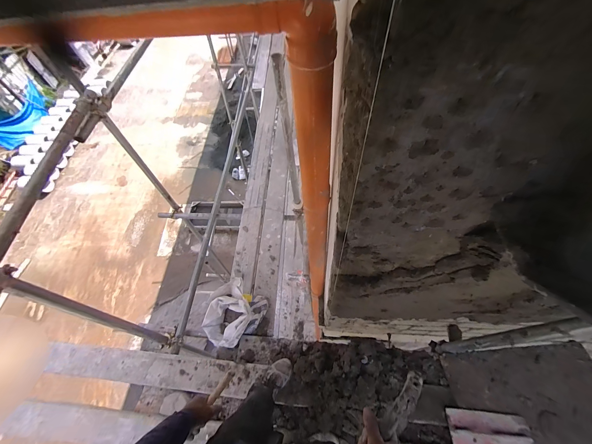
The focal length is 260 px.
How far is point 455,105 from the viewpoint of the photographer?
31.2 centimetres

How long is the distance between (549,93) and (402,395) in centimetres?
48.1

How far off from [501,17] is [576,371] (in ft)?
5.17

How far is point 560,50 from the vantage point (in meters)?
0.26

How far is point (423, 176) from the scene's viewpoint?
1.379 ft

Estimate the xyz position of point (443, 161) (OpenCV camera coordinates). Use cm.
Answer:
(22.3, -9.2, 38.8)

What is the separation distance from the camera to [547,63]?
0.27 metres

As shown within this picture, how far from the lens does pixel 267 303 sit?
1496 millimetres

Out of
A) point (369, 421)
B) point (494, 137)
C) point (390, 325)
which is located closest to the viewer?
point (494, 137)

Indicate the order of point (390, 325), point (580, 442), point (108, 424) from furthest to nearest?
point (390, 325), point (108, 424), point (580, 442)

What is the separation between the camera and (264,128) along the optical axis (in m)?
2.27

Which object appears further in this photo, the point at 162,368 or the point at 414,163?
the point at 162,368

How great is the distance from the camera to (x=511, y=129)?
13.06 inches

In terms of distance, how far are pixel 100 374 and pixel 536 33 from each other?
187.2 centimetres

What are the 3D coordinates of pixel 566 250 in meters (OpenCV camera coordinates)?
(0.431, 0.046, 0.407)

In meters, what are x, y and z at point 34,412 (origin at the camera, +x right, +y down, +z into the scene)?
(-1.242, 0.904, 1.214)

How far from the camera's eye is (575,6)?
9.18 inches

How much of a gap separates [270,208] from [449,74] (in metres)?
1.64

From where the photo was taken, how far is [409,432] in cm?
111.8

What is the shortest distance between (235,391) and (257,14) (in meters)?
1.43

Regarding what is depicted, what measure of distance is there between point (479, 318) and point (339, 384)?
0.76 m

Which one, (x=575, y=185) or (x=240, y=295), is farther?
(x=240, y=295)
